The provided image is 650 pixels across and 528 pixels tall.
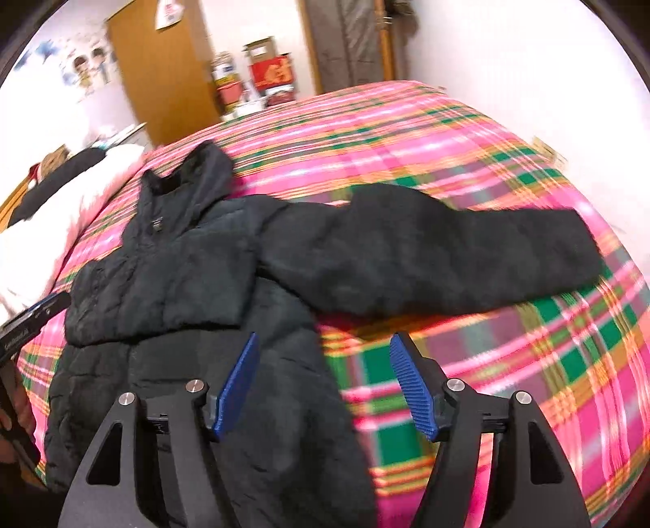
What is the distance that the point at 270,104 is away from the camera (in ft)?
6.654

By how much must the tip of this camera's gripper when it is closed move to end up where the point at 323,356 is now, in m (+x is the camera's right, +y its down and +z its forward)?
(0.000, 0.033, 0.073)

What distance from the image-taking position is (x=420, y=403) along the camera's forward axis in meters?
0.074

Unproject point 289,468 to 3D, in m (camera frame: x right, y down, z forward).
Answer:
(-0.024, 0.139, 0.138)

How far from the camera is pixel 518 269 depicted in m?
0.214

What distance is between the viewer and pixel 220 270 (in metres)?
0.270

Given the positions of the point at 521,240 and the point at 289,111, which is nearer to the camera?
the point at 521,240

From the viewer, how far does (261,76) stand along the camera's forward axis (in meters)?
1.813

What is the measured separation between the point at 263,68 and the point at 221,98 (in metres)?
0.505

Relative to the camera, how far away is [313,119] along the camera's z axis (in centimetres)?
68.0

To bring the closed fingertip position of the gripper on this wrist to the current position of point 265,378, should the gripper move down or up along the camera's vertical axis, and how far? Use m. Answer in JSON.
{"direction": "down", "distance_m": 0.049}

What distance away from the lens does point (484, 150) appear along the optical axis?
361mm

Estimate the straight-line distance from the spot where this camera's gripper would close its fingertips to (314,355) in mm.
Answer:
78

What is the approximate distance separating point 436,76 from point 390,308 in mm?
2209

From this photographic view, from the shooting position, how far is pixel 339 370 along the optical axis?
0.703 ft

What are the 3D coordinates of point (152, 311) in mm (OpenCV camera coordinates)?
(-204, 45, 248)

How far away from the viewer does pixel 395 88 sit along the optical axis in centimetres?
73.4

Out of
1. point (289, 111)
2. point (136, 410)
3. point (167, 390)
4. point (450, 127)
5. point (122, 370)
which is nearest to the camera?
point (136, 410)

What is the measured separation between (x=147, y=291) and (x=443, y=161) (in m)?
0.509

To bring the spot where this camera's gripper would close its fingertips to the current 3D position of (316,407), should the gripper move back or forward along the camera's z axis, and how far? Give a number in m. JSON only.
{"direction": "forward", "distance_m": 0.039}

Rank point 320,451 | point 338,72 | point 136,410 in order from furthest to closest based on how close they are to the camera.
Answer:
1. point 338,72
2. point 320,451
3. point 136,410

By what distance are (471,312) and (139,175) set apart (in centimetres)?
121.4

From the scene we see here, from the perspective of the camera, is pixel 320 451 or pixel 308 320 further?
pixel 308 320

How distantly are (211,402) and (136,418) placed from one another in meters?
0.027

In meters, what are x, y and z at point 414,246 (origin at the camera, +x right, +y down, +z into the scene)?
(0.085, -0.025, 0.220)

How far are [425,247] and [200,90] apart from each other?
2369mm

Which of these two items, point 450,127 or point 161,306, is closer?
point 161,306
